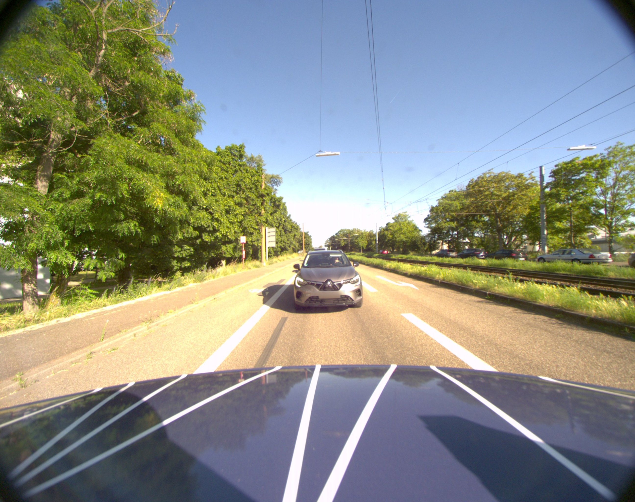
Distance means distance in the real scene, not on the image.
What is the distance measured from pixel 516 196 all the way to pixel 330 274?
3607cm

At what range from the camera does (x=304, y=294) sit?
5249mm

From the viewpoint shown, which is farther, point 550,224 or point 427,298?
point 550,224

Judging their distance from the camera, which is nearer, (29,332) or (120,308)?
(29,332)

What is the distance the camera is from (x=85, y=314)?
248 inches

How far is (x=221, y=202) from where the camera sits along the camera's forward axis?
44.1ft

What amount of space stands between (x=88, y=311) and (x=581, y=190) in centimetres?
3746

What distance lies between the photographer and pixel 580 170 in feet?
74.1

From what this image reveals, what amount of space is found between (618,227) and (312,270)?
37.1m

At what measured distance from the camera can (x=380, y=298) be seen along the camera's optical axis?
7.57 meters

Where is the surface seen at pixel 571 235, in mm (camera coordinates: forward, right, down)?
(29134, 33045, -2290)

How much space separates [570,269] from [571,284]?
13.3ft

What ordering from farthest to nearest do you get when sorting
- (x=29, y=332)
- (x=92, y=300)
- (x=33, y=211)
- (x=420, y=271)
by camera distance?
(x=420, y=271)
(x=92, y=300)
(x=33, y=211)
(x=29, y=332)

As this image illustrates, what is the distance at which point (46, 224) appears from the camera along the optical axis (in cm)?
584

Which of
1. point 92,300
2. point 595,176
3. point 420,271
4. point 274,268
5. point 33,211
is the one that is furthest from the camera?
point 595,176

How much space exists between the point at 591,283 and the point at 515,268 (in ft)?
17.3

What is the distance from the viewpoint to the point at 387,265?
17136mm

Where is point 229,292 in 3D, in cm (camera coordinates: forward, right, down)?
(940, -377, 163)

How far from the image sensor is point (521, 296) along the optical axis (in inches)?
222

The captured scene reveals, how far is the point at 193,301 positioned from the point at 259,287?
3685 millimetres

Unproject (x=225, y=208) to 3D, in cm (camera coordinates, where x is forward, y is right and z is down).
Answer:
(1296, -540, -260)

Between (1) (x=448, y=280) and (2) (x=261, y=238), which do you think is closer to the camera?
(1) (x=448, y=280)

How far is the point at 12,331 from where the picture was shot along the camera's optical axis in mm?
4811
